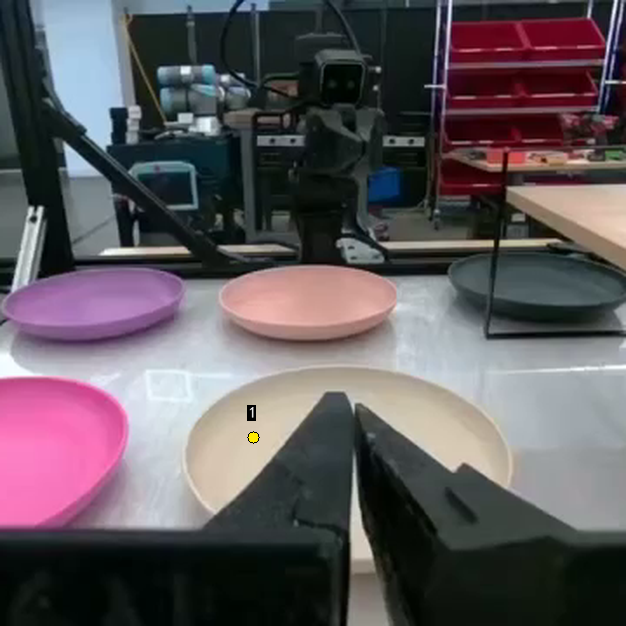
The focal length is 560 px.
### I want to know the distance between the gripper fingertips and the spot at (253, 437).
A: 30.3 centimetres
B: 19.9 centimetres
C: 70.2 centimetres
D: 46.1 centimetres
A

